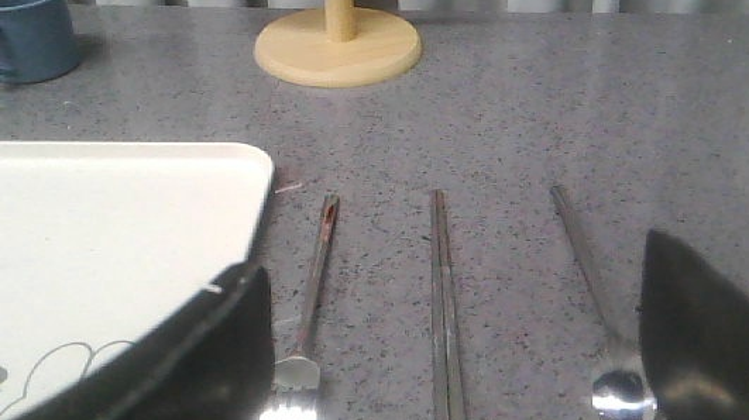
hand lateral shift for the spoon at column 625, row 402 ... Right by 0.08 m.
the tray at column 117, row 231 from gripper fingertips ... 0.35 m.
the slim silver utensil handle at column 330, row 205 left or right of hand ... Left.
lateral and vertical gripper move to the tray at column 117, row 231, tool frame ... Left by 0.20 m; down by 0.14 m.
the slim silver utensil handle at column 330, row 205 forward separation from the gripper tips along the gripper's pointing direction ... 0.29 m.
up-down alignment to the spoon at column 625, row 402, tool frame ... Down by 0.17 m.
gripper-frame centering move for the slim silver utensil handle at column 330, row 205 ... Left by 0.08 m; down by 0.13 m.
